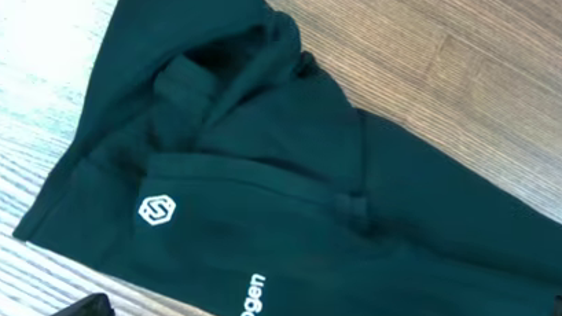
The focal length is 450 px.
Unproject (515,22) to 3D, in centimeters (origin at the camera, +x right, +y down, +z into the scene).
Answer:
(19.1, -11.0, 34.2)

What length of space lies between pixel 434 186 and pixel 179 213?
0.611 feet

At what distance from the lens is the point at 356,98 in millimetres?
324

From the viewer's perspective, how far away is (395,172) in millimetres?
326

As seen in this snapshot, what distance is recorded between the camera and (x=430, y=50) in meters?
0.332

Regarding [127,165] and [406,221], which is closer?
[127,165]

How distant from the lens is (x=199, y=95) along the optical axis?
0.277 m

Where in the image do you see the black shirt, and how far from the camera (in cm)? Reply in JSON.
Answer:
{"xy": [362, 220], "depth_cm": 31.8}

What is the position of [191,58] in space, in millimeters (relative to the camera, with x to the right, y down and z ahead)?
(-52, -59, 274)

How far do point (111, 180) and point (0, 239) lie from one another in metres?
0.078

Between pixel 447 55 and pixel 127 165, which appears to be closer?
pixel 127 165

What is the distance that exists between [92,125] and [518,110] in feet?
1.023

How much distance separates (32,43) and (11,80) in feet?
0.085

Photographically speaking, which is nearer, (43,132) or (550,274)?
(43,132)

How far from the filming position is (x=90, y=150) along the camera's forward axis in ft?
0.941

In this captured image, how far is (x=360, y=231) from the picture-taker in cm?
32.1

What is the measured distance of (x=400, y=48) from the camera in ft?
1.078

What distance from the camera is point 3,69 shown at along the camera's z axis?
29.3 centimetres
